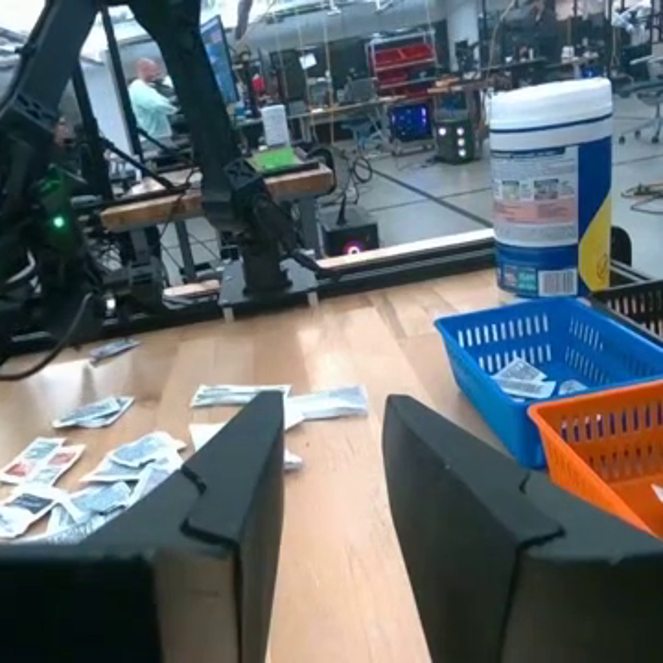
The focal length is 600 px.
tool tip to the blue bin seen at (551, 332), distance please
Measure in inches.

17.4

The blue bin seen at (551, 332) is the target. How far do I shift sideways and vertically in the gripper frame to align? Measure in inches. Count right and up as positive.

(8.4, -4.6)

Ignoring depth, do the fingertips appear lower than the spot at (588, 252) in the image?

yes

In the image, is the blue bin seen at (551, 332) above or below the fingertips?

above

